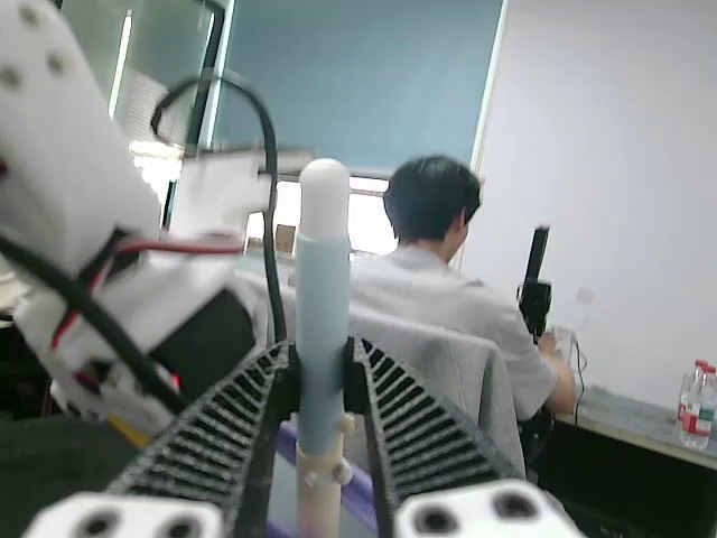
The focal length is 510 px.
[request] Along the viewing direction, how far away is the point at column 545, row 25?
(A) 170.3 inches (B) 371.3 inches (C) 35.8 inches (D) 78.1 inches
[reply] (D) 78.1 inches
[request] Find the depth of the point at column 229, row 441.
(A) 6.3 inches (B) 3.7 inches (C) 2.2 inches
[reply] (B) 3.7 inches
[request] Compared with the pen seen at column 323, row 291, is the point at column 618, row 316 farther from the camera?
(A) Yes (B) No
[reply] (A) Yes
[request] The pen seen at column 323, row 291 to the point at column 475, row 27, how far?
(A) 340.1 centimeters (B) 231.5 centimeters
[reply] (B) 231.5 centimeters
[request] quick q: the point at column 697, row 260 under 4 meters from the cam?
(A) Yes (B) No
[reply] (A) Yes
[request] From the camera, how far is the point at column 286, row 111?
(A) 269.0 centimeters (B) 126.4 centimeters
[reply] (A) 269.0 centimeters
